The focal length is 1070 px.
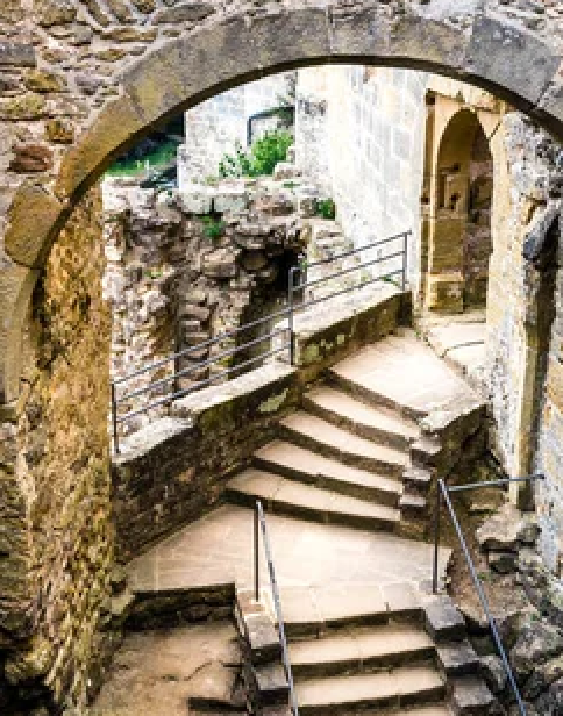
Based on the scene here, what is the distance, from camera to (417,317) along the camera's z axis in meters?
9.63

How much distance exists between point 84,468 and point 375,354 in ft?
12.5

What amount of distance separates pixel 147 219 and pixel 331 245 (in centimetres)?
196

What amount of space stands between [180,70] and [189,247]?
7.43 metres

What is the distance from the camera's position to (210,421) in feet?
24.6

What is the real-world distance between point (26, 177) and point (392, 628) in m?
3.44

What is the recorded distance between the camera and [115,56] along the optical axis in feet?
13.9

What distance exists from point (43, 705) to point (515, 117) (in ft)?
14.6

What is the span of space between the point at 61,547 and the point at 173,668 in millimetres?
1296

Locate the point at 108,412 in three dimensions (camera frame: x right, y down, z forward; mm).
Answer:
(-1040, 333, 6468)

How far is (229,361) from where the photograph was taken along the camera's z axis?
39.2 feet

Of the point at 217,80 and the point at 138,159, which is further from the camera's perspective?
the point at 138,159

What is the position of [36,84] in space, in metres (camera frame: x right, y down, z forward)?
(-0.94, -1.04, 4.24)

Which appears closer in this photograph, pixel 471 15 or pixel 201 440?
pixel 471 15

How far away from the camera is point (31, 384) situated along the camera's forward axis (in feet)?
15.7

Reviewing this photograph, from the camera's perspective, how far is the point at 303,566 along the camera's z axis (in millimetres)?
6898

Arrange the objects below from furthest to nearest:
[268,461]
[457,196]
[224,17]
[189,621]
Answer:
1. [457,196]
2. [268,461]
3. [189,621]
4. [224,17]

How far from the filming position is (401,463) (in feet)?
25.1

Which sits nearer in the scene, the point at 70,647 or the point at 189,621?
the point at 70,647

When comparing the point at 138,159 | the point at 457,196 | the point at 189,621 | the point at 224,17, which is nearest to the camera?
the point at 224,17

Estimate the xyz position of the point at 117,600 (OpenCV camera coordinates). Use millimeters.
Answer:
(-987, 1462, 6369)

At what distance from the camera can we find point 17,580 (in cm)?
469

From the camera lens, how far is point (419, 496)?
735cm
